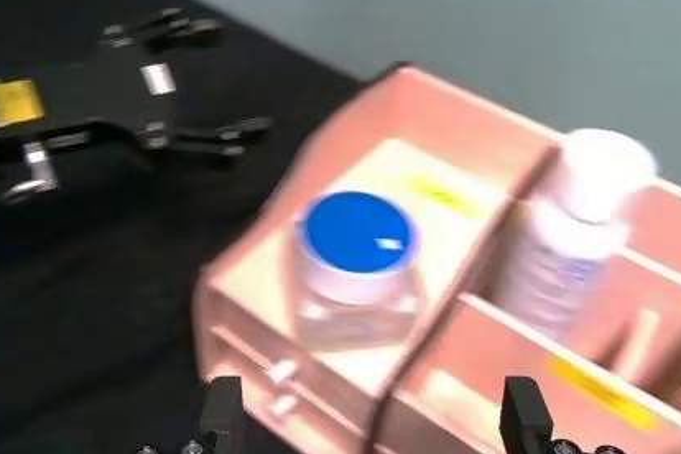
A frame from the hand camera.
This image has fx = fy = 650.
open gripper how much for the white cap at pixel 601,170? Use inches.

1.4 inches.

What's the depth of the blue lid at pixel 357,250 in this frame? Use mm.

280 millimetres.

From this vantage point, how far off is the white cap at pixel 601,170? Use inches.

10.2 inches.

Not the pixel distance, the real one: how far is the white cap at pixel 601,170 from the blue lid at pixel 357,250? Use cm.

10.5 centimetres.

